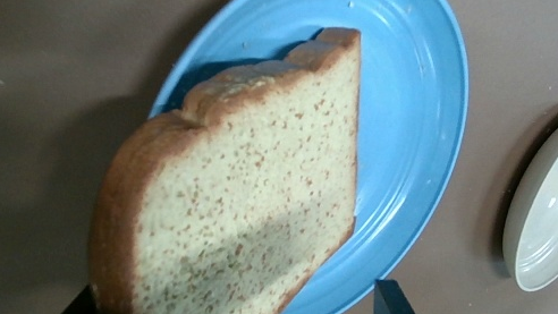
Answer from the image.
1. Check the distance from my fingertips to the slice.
roughly 3.7 centimetres
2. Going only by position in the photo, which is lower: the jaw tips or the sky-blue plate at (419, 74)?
the jaw tips
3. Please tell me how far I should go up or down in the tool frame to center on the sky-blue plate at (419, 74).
up by 8.2 centimetres
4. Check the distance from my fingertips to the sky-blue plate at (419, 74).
roughly 15.4 centimetres
